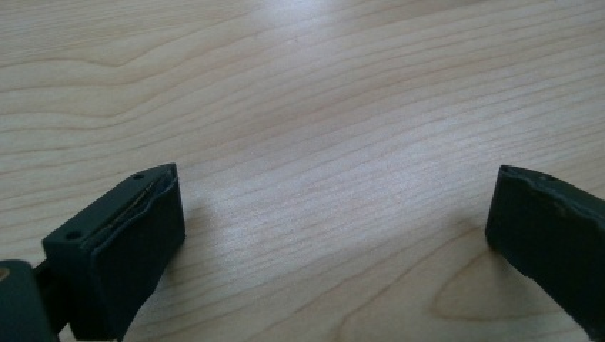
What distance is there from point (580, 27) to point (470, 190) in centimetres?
9.7

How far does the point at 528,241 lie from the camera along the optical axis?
0.072 metres

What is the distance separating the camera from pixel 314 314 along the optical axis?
0.088 metres

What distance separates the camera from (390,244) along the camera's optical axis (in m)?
0.096

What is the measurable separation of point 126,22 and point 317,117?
0.097m

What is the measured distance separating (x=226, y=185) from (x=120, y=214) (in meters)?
0.044

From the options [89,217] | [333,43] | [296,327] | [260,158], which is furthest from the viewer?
[333,43]

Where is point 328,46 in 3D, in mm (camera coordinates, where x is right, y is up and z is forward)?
(11, 52, 128)

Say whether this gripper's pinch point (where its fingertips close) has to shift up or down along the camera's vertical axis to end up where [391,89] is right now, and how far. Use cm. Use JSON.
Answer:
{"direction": "up", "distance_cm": 3.4}

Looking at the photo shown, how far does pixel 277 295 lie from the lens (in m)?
0.090

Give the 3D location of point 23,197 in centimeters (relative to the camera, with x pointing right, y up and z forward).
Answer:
(-9.4, -0.9, 10.3)

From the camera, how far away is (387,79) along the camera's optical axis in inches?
4.79

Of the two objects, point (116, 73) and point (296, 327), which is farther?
point (116, 73)

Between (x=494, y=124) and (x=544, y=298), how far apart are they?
5.9cm

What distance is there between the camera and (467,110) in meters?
0.115

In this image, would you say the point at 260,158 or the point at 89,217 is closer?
the point at 89,217

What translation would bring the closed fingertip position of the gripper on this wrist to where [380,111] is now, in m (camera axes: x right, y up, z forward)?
(0.019, 0.024, 0.004)

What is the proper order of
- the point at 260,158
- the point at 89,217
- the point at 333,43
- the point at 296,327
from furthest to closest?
the point at 333,43, the point at 260,158, the point at 296,327, the point at 89,217

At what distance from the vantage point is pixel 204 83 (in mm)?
121

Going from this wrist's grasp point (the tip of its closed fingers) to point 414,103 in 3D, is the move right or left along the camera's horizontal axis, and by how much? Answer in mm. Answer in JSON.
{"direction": "right", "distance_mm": 32}

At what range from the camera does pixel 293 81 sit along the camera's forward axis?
121 mm

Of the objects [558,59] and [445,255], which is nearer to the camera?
[445,255]

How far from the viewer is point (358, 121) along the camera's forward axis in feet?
0.373

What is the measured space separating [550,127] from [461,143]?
34 millimetres

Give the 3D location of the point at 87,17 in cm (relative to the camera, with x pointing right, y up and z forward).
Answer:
(-9.5, 6.8, 13.6)

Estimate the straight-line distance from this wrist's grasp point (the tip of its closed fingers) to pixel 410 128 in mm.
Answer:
34

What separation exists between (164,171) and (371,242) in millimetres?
63
